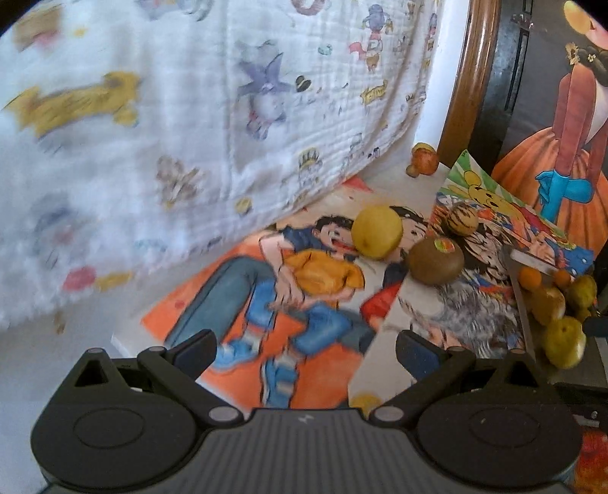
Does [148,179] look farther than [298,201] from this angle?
No

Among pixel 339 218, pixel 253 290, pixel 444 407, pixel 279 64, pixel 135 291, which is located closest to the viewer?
pixel 444 407

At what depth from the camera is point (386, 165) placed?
537mm

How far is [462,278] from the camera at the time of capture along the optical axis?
0.296 metres

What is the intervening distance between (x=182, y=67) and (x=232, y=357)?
0.182 metres

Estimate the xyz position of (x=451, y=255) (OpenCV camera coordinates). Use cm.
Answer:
(14.4, -0.7, 25.3)

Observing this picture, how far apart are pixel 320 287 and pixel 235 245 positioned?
0.091 m

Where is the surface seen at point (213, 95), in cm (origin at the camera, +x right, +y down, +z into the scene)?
(-5.6, -10.1, 14.1)

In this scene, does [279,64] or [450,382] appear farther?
[279,64]

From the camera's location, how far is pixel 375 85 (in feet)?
0.915

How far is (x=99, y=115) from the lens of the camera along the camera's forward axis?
9.5 centimetres

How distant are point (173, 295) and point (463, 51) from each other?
0.772 meters

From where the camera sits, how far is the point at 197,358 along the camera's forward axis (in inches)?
4.45

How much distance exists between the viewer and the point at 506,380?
0.211 feet

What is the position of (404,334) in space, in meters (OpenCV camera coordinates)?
(0.048, 0.035, 0.128)

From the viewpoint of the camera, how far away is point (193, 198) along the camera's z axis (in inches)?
6.67

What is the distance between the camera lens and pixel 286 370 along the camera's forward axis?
178mm

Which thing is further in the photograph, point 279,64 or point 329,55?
point 329,55

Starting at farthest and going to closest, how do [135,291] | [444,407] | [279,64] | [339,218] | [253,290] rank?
[339,218]
[253,290]
[135,291]
[279,64]
[444,407]

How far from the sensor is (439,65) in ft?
1.691

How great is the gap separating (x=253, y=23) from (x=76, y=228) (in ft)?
0.529

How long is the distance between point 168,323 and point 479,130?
966mm

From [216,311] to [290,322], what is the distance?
0.057 meters
